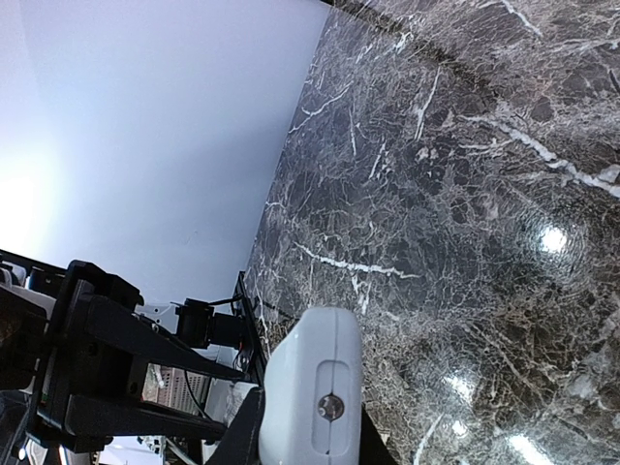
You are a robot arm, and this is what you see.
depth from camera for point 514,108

16.6 centimetres

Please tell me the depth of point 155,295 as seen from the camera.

75.7 centimetres

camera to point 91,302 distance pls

13.3 centimetres

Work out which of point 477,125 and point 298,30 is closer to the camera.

point 477,125

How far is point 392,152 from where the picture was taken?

29.2 centimetres

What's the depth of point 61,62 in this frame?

55.0 centimetres

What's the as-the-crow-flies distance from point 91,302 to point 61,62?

74.2 centimetres

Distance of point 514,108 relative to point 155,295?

80.3 centimetres

